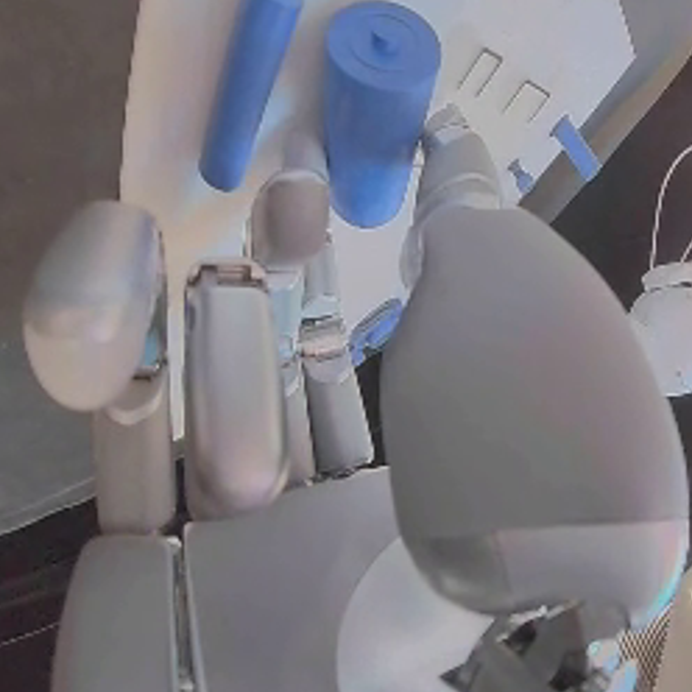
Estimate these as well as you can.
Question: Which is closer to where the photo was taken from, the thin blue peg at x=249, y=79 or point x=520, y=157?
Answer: That's the thin blue peg at x=249, y=79.

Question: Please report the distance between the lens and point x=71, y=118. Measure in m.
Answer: Looks like 0.077 m.

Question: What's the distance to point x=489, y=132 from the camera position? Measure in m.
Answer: Point x=489, y=132 sits about 0.166 m away.

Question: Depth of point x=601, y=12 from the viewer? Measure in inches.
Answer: Point x=601, y=12 sits about 6.3 in away.

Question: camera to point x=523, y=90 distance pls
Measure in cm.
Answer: Somewhere near 14.8 cm.

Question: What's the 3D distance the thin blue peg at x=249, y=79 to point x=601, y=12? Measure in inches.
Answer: Around 9.0 in, point to point.

